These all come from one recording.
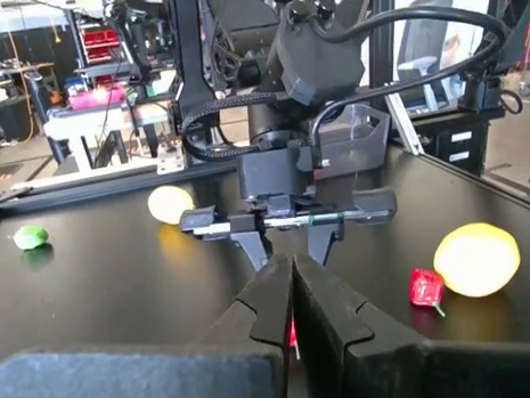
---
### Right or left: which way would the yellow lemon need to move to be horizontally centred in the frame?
Left

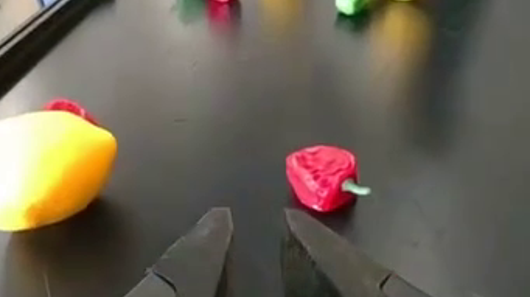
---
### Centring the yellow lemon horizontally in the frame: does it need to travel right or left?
Right

